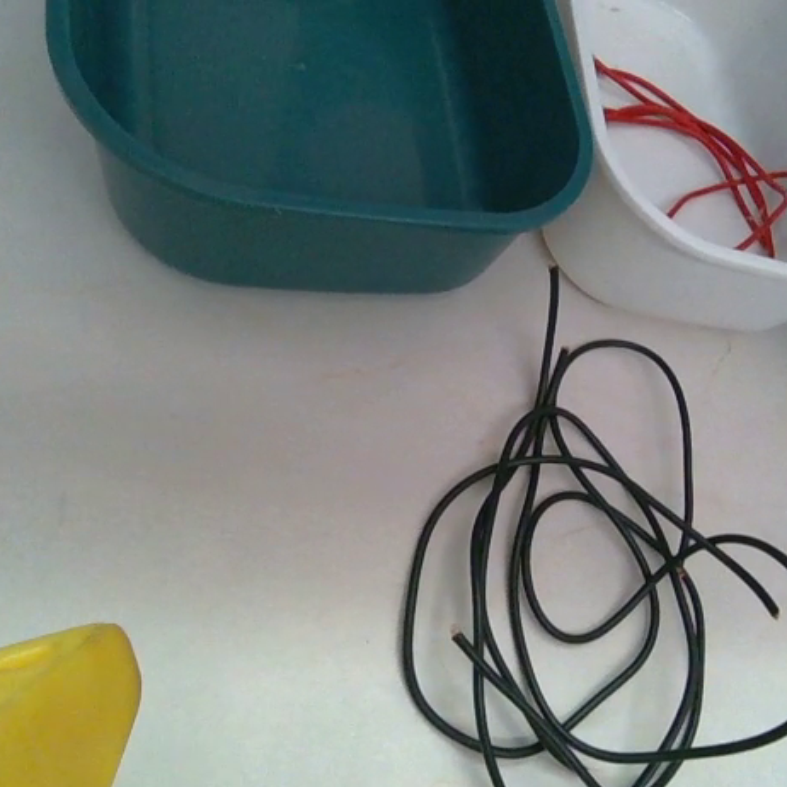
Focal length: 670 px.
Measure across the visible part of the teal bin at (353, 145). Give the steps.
Real size ≈ 14.8 cm
Edge pixels: (99, 146), (590, 146)
Size in the image = 590 - 99 = 491 px
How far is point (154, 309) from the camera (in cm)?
21.6
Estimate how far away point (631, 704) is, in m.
0.23
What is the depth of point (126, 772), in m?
0.17
